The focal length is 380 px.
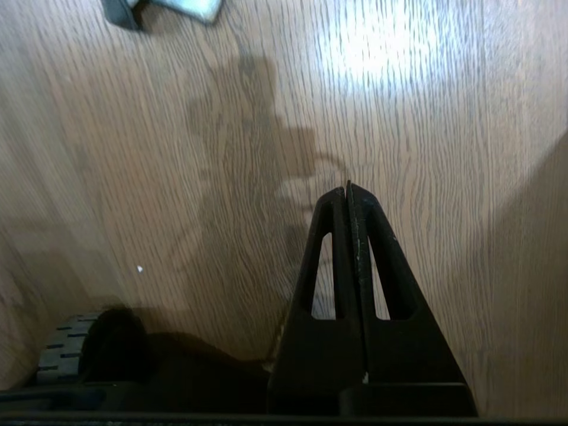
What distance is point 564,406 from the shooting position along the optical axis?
1.906ft

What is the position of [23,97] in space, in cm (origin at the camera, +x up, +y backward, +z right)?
(13.6, -46.6, -30.5)

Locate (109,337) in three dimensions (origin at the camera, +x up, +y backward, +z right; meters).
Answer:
(-0.157, -0.497, -0.220)

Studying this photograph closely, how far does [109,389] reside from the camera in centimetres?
39.5

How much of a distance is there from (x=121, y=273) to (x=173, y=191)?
14.6 centimetres

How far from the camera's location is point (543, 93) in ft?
1.364

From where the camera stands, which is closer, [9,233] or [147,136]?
[147,136]

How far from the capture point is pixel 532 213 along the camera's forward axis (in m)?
0.465

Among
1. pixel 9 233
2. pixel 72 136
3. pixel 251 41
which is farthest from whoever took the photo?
pixel 9 233

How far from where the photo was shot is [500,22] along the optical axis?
15.60 inches

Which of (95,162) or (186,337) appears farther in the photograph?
(186,337)

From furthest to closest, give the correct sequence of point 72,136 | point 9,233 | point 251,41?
point 9,233 → point 72,136 → point 251,41

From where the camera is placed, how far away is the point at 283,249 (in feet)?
1.671

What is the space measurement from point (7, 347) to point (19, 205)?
9.59 inches

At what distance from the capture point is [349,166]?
464 millimetres

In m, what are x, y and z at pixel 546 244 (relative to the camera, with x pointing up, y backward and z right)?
(-0.042, -0.481, 0.350)

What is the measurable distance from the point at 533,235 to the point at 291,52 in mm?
387

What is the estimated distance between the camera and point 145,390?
0.405 m

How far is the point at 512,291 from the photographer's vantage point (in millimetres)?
507

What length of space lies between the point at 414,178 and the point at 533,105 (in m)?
0.161

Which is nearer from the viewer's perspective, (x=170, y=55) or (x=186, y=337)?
(x=170, y=55)

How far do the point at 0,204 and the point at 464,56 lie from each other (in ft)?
1.979

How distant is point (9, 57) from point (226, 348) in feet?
1.492
